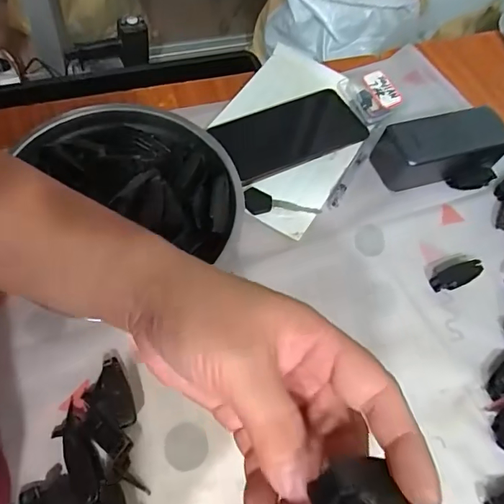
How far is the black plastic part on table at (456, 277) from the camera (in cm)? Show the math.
Opposite edges: (430, 285), (482, 264)
True size ≈ 5.2 cm
Apparent size = √((482 - 430)² + (285 - 264)²) = 56 px
Focal length ≈ 460 px
Distance = focal length · true size / apparent size = 460 · 5.2 / 56 = 42.7 cm
